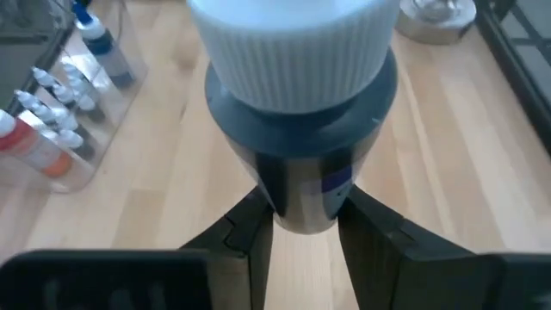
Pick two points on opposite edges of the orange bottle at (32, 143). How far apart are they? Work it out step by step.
Physical size ≈ 3.5 cm
Edges: (23, 161), (38, 132)
Apparent size = √((38 − 23)² + (161 − 132)²) = 33 px
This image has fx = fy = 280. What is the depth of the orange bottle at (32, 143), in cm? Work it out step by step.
Depth = focal length × physical size / apparent size = 280 × 3.5 / 33 = 29.7 cm
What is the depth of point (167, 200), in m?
0.327
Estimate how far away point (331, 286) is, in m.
0.278
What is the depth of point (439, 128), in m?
0.375
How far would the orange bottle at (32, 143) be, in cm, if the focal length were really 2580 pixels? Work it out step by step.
Depth = focal length × physical size / apparent size = 2580 × 3.5 / 33 = 273.6 cm
